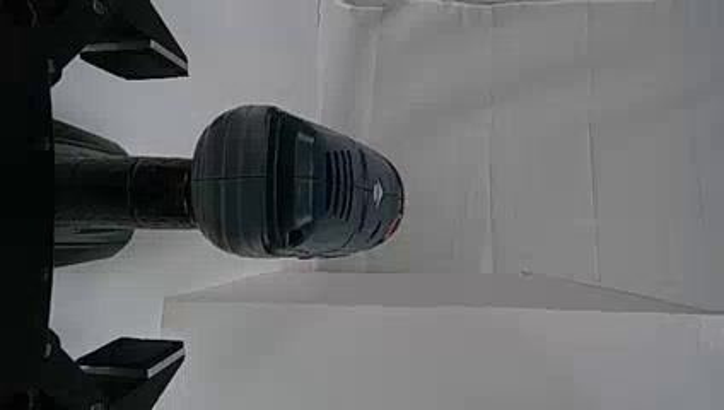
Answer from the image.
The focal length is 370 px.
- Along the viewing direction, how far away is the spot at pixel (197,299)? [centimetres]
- around 28.2 centimetres
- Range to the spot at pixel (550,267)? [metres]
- around 0.807 metres
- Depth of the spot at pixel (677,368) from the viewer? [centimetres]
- around 24.5 centimetres
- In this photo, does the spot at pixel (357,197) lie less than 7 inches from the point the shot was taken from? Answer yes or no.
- yes
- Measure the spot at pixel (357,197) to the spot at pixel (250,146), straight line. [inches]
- around 1.4 inches
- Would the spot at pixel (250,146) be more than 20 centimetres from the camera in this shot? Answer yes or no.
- no
